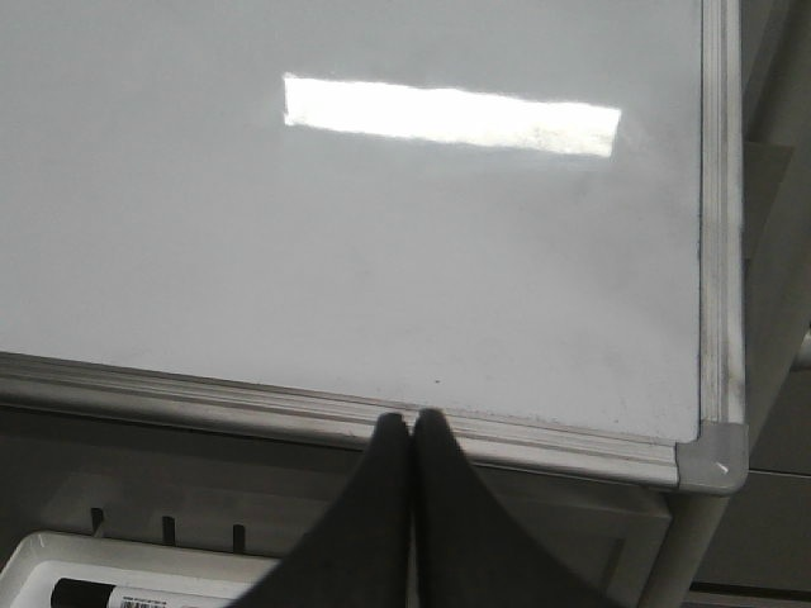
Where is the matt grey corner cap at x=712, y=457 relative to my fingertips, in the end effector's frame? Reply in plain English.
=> The TCP reaches the matt grey corner cap at x=712, y=457 after a tool-frame translation of 0.131 m to the right, 0.090 m down and 0.125 m forward.
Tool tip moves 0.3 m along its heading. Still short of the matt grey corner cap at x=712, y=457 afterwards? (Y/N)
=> N
